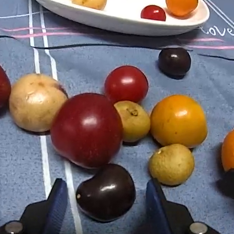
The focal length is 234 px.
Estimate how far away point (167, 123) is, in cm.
13.9
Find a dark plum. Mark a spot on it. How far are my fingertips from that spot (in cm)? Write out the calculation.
Where the fingertips would meet: at (106, 185), depth: about 13.1 cm
Dark plum: at (105, 193), depth: about 11.0 cm
Ahead = object depth - fingertip depth = 11.0 - 13.1 = -2.1 cm
Right of the fingertips: about 0.0 cm
Down from the fingertips: about -0.1 cm
Straight-line distance = sqrt(ahead^2 + right^2 + down^2) = sqrt((-2.1)^2 + 0.0^2 + (-0.1)^2) = 2.1 cm
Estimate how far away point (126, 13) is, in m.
0.264
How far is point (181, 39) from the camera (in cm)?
26.0
